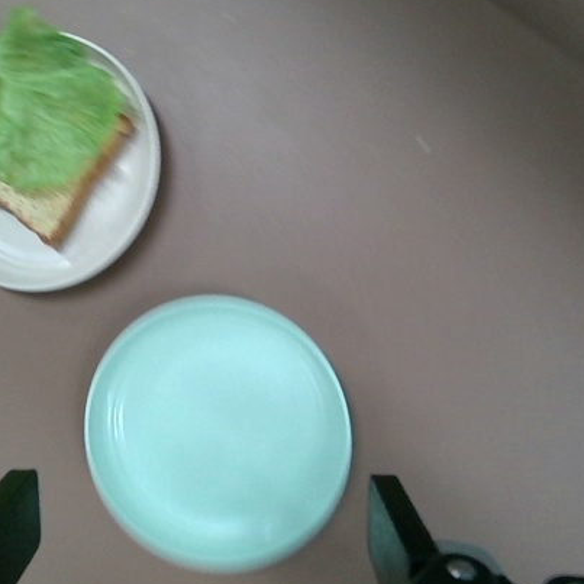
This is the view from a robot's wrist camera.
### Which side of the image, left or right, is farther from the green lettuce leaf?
Right

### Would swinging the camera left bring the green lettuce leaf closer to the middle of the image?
Yes

